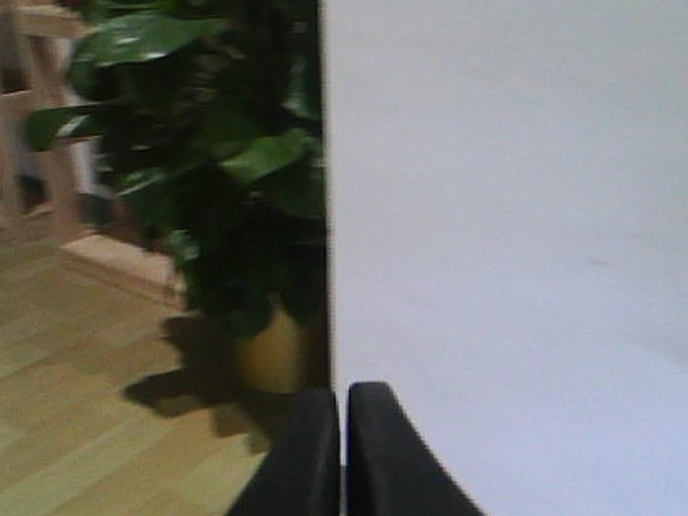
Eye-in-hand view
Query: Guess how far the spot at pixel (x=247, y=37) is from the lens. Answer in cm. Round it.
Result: 149 centimeters
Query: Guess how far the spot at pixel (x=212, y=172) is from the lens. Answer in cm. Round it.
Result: 155 centimeters
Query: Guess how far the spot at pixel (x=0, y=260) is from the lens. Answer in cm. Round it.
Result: 269 centimeters
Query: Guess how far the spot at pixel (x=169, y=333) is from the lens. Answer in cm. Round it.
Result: 221 centimeters
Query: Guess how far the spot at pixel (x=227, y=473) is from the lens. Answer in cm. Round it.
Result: 167 centimeters
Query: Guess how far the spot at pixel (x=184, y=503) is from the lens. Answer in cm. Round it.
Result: 159 centimeters
